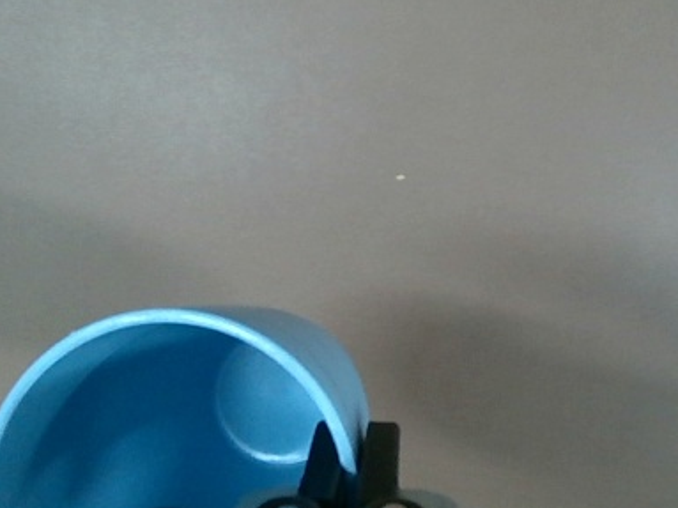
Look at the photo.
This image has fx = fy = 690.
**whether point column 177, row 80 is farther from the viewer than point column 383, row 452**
yes

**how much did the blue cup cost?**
i can't tell the price of the cup from a photo.

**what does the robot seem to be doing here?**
it looks like the gripper is holding a blue cup by its rim.

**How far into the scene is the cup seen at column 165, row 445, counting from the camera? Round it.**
about 20 centimetres

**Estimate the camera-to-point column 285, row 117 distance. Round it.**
about 36 centimetres

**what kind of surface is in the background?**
a plain, smooth greyish surface

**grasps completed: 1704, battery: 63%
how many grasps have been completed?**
1704 grasps

